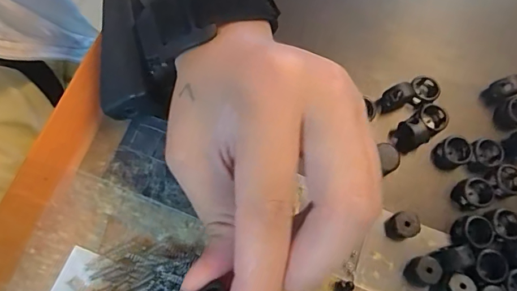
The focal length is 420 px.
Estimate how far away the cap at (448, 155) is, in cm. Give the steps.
Endpoints: (430, 153), (471, 153)
True span ≈ 2.4 cm
Span in the image = 471 - 430 = 41 px
Depth = focal length · true span / span in the image = 420 · 2.4 / 41 = 24.6 cm
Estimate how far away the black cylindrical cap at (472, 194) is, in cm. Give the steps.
Endpoints: (450, 194), (494, 194)
True span ≈ 2.5 cm
Span in the image = 494 - 450 = 44 px
Depth = focal length · true span / span in the image = 420 · 2.5 / 44 = 23.9 cm
